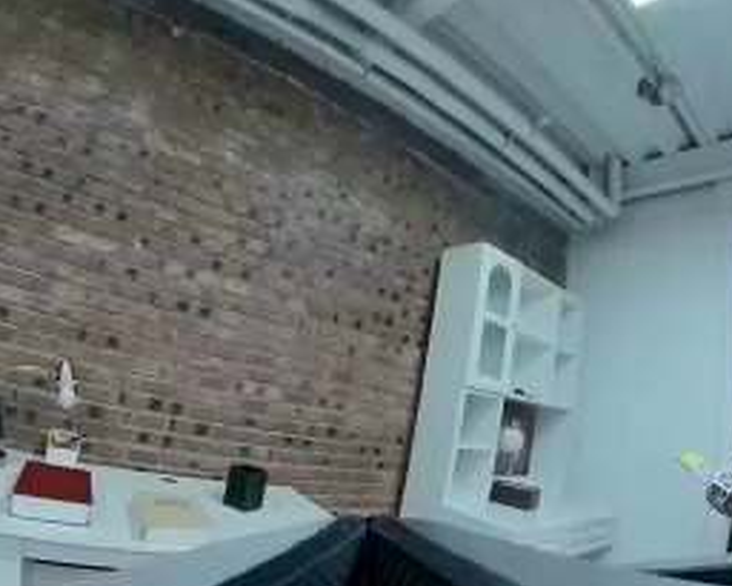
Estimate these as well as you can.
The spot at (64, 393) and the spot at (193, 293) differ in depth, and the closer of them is the spot at (64, 393).
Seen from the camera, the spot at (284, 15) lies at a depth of 1.53 m.
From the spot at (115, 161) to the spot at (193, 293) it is 0.52 m.
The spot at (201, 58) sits 1.50 m from the camera.
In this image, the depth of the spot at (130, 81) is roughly 1.34 m.
